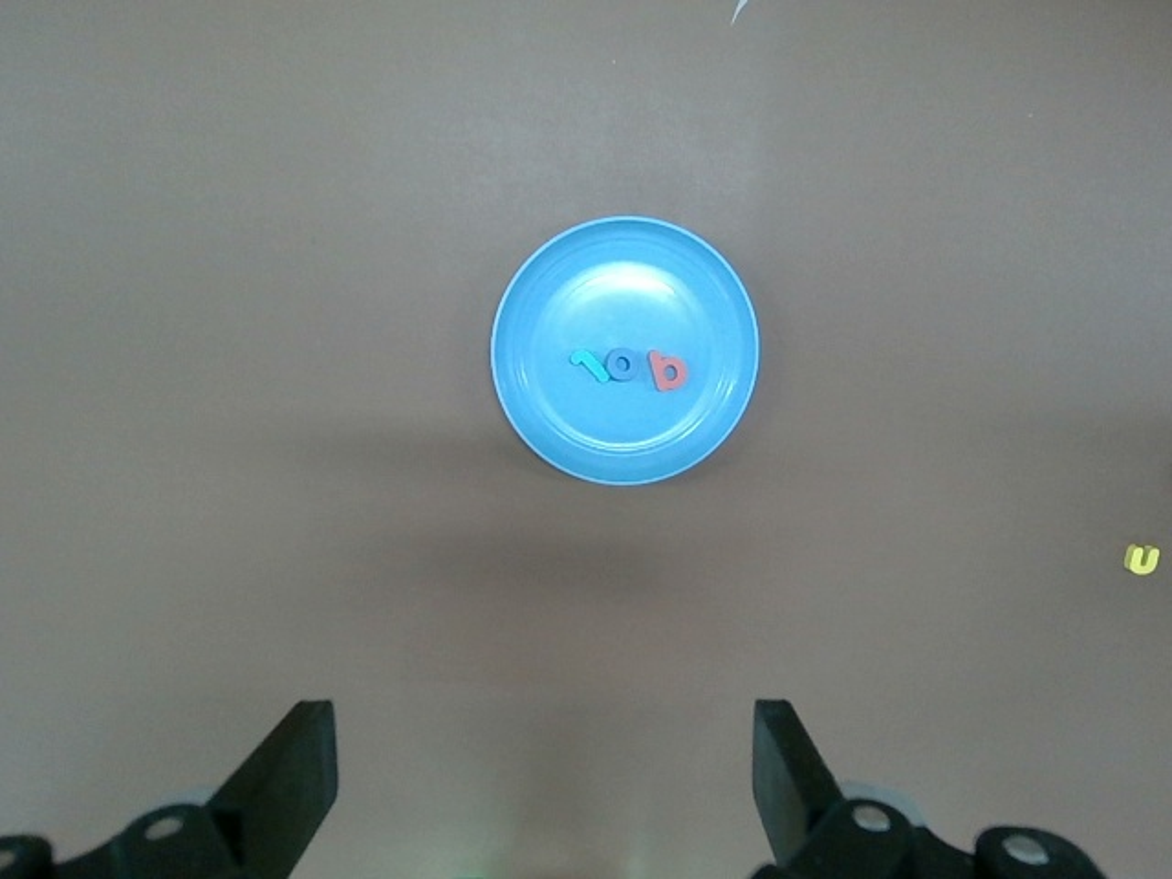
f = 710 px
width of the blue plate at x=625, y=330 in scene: 20 centimeters.
